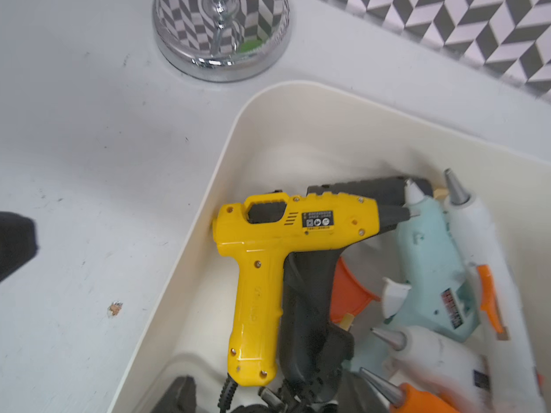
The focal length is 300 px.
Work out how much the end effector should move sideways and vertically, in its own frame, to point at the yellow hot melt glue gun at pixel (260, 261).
Right 1.2 centimetres, then down 2.4 centimetres
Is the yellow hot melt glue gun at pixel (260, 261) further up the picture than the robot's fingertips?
Yep
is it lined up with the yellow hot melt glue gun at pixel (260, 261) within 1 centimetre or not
Nope
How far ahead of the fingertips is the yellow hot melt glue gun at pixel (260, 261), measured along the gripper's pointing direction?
About 9.6 centimetres
